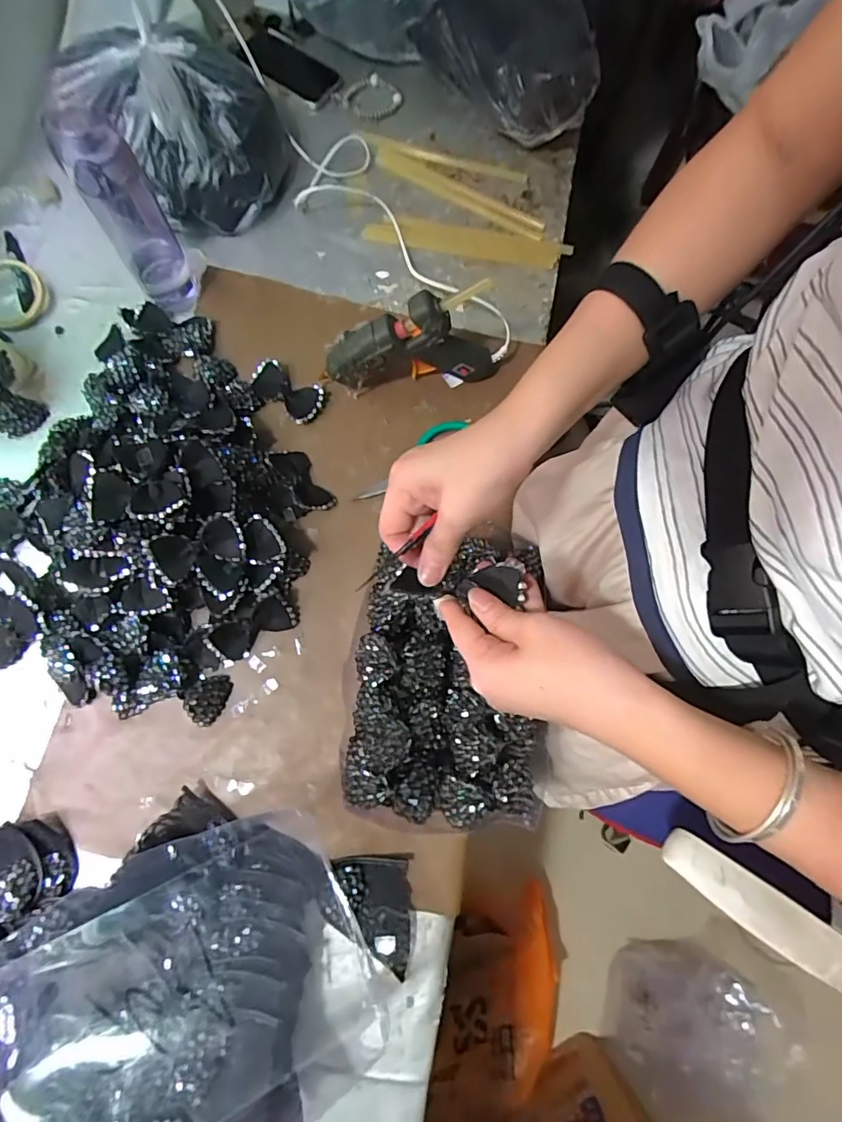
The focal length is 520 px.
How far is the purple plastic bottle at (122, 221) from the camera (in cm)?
59.9
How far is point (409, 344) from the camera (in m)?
0.592
